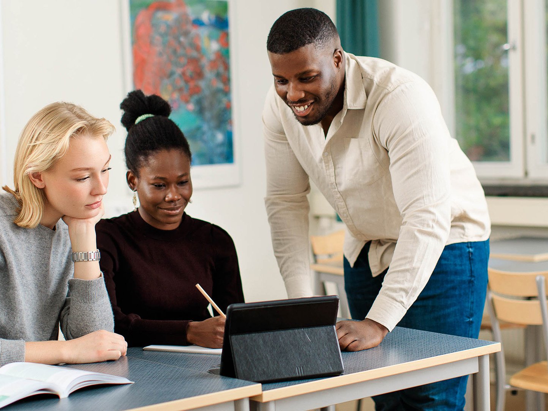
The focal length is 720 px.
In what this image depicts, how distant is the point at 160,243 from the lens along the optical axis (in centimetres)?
189

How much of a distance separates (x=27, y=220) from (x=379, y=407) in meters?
1.08

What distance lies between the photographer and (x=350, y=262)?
2021mm

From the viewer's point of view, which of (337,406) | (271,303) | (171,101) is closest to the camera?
(271,303)

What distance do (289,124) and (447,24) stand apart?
114 inches

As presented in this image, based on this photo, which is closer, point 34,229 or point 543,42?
point 34,229

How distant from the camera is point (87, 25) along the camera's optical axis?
161 inches

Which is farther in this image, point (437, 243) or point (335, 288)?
point (335, 288)

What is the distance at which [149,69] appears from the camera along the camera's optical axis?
4.35 meters

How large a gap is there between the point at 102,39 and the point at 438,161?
9.84 ft

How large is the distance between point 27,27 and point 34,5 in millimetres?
129

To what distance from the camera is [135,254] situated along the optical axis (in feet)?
6.05

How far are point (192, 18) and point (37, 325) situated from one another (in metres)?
3.28

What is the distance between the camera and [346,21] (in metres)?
4.55

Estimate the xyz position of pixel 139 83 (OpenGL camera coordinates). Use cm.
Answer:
(-80, 73, -430)

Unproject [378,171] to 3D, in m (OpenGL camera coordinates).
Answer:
(0.26, 0.08, -1.78)

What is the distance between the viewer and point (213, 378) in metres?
1.33

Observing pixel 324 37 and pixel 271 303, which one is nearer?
pixel 271 303

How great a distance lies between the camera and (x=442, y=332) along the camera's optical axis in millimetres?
1823

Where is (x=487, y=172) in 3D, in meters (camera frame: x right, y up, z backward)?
(1.26, 0.20, -4.33)

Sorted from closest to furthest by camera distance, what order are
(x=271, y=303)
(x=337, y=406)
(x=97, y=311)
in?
(x=271, y=303)
(x=97, y=311)
(x=337, y=406)

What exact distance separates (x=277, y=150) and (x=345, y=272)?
398 mm

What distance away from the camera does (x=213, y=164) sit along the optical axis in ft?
15.2
